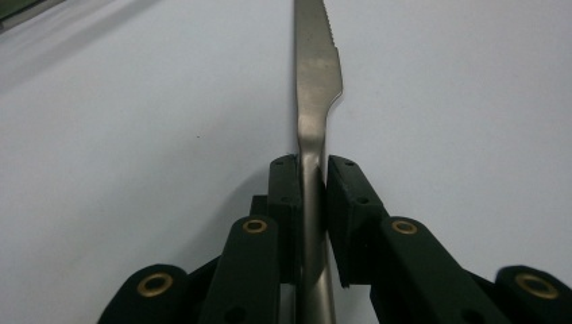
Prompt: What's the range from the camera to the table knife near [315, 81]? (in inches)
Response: 4.6 in

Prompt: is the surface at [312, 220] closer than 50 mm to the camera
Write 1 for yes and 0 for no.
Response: 0

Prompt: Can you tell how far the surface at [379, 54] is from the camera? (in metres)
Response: 0.142 m

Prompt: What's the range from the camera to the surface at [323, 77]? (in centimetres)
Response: 11.8 cm

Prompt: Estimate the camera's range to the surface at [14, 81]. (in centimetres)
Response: 12.8 cm

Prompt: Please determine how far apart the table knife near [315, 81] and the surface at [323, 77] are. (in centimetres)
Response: 0.4 cm

